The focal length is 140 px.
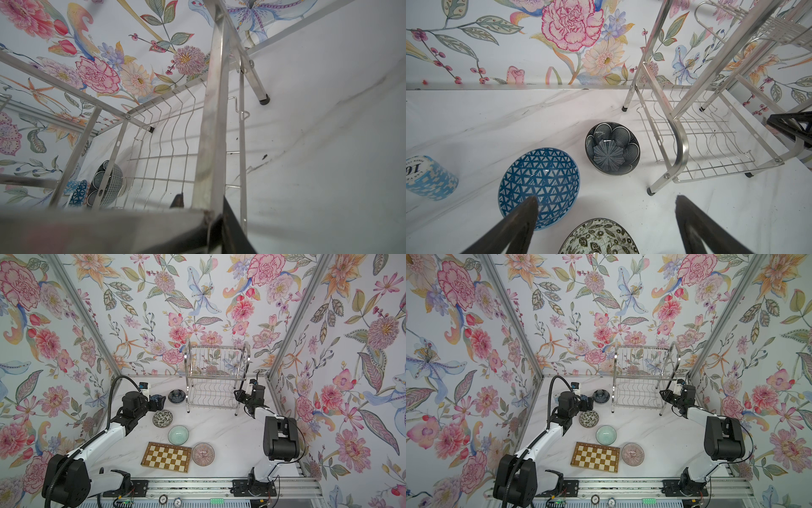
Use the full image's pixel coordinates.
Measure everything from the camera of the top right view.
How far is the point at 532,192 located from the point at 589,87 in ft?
1.124

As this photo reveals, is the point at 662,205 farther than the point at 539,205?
Yes

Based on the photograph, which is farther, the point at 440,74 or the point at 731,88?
the point at 731,88

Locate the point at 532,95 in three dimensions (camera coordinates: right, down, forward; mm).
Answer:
(-210, -73, 401)

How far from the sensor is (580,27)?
1.251 ft

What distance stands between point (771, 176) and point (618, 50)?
0.571 meters

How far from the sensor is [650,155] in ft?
1.207

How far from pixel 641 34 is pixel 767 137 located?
1.864 feet

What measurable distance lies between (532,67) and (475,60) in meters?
0.133

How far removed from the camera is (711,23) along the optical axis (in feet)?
1.571

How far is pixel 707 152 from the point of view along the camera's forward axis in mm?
412

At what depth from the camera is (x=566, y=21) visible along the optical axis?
1.198 feet

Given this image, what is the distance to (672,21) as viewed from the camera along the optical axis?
1.439 ft

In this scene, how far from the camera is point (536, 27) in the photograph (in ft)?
1.166

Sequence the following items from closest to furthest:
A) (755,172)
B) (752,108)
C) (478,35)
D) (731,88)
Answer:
(478,35)
(755,172)
(752,108)
(731,88)

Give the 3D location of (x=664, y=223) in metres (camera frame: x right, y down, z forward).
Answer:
(0.115, 0.184, 0.280)

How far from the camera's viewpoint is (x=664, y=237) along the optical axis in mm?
266
